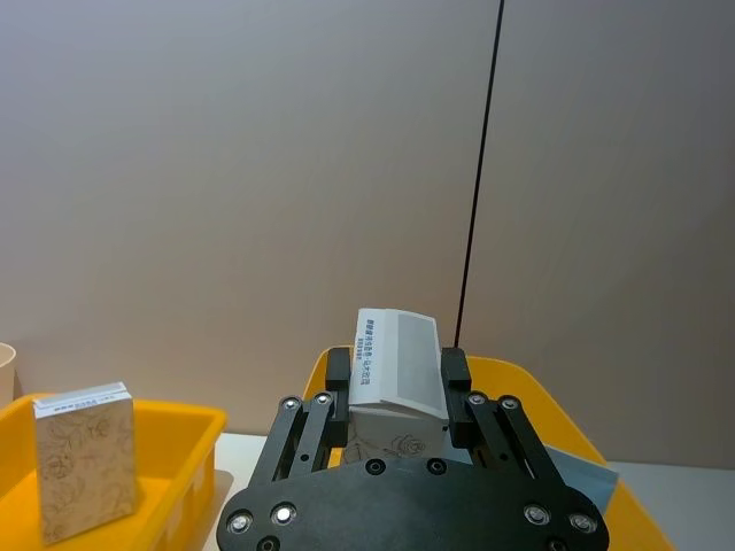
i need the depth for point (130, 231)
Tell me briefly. Point (130, 231) lies at roughly 44.9 centimeters from the camera.
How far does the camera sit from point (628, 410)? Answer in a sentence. As far as I can tell, point (628, 410) is 49.9 centimeters from the camera.
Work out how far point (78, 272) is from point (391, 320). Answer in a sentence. The vector from point (78, 272) to point (391, 320) has a length of 41.4 centimeters.
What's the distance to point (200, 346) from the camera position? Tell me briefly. The scene depth at point (200, 346) is 47.6 centimeters.
